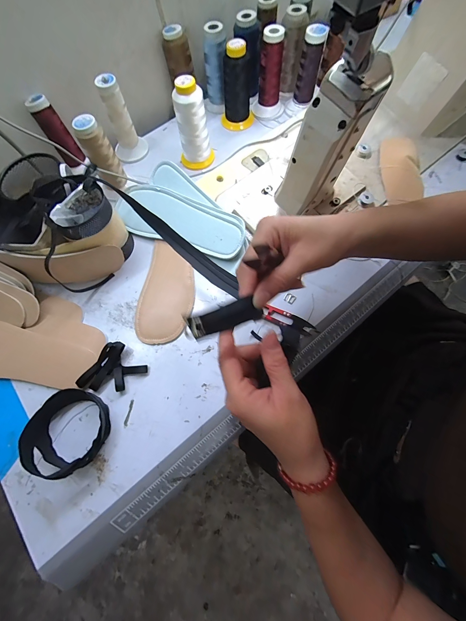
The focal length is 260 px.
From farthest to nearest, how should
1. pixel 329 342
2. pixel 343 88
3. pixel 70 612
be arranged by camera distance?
pixel 70 612 → pixel 329 342 → pixel 343 88

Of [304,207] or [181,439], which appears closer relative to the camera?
[181,439]

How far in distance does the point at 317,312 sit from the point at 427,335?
0.759ft

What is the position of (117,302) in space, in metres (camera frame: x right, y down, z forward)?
(-0.177, -0.011, 0.387)

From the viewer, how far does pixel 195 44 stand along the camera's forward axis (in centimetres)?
45.8

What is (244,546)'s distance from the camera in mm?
843

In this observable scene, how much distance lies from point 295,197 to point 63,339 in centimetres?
38.8

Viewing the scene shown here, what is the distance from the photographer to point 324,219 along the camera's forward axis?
0.241 meters

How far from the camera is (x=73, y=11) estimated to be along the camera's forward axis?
37.9 centimetres

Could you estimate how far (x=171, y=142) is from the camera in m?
0.510

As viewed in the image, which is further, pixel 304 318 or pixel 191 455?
pixel 304 318

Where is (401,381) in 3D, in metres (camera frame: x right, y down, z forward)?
(0.256, 0.110, 0.404)

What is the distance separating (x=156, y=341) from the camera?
359mm

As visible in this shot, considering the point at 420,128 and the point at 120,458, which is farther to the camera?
the point at 420,128

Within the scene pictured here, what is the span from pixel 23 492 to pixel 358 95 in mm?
562

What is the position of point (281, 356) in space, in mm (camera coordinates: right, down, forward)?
(40, 40, 223)

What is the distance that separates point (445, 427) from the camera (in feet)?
0.938

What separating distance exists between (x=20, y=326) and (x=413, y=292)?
2.218ft

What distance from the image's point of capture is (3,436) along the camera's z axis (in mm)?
322

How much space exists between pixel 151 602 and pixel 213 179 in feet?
4.005

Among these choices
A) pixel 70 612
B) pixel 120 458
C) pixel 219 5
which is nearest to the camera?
pixel 120 458

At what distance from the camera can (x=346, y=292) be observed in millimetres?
382

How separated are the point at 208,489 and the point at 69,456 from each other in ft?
2.520
